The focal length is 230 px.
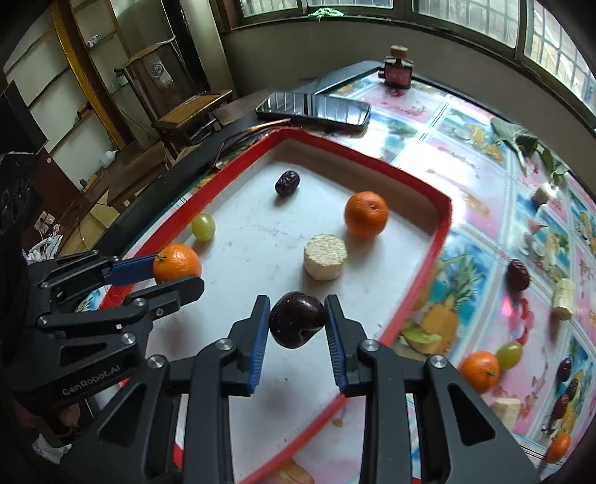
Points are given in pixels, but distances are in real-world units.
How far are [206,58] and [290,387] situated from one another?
1.838m

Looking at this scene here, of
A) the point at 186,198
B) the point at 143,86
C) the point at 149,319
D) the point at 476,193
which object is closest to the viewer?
the point at 149,319

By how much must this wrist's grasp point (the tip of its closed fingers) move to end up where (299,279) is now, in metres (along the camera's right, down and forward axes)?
(0.002, -0.011, 0.045)

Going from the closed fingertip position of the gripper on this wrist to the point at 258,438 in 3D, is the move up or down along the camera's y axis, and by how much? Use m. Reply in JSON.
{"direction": "down", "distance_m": 0.099}

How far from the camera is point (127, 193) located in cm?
82.5

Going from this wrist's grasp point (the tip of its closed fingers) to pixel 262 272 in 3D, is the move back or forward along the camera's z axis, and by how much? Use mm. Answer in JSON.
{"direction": "forward", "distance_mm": 52}

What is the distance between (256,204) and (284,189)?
0.106ft

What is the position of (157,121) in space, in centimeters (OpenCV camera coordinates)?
(-86.3, -77.7, 108.9)

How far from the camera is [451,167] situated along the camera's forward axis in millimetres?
217

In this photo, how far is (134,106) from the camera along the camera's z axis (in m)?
1.149

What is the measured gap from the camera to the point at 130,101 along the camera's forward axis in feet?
3.598

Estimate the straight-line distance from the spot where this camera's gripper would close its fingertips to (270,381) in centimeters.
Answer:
6.1

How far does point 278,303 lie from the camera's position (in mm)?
114

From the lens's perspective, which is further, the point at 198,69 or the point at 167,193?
the point at 198,69

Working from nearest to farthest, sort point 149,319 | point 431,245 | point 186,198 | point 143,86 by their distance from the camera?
point 149,319 → point 431,245 → point 186,198 → point 143,86

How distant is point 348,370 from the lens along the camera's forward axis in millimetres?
68

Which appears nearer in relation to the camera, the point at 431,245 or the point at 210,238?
the point at 431,245

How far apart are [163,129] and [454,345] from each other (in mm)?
1514

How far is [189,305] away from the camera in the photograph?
17.5 cm

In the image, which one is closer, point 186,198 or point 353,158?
point 353,158

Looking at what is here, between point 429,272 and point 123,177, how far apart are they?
1.236 meters

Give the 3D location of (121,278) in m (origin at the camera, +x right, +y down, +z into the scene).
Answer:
(-0.122, 0.023, 0.126)

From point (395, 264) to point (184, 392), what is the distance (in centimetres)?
16.4

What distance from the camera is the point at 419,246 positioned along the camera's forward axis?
0.173 metres

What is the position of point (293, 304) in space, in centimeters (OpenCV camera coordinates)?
(-0.1, 2.9, 10.9)

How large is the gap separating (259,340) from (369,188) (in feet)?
0.576

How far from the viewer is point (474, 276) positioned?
5.97 inches
